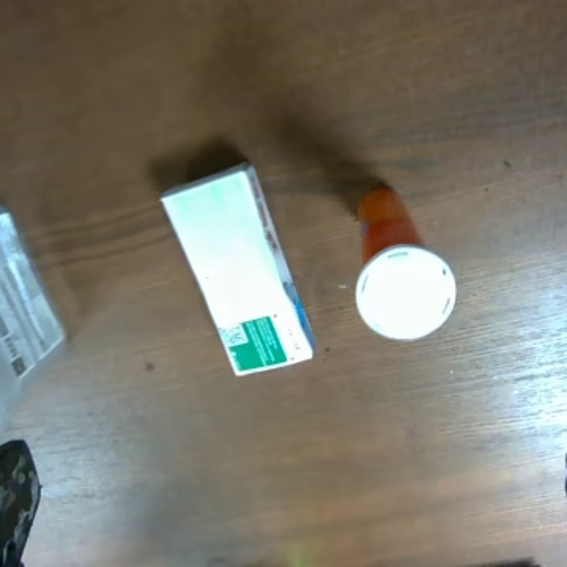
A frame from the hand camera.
depth reading for the white-and-green carton ... 0.29 m.
width across the white-and-green carton ... 0.05 m.
depth to the orange tube located at (386, 222) ... 0.23 m.
